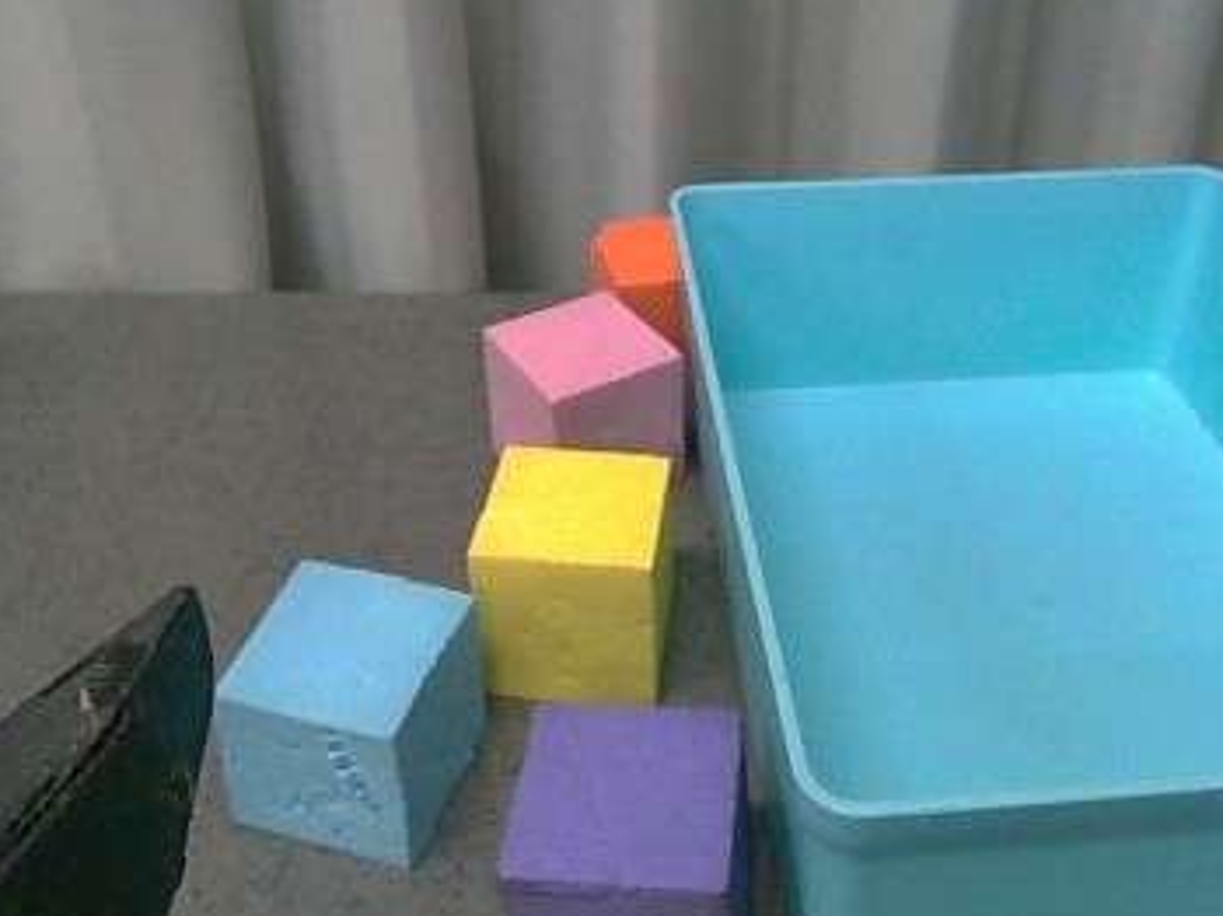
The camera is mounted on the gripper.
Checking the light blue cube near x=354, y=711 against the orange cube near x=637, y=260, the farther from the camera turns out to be the orange cube.
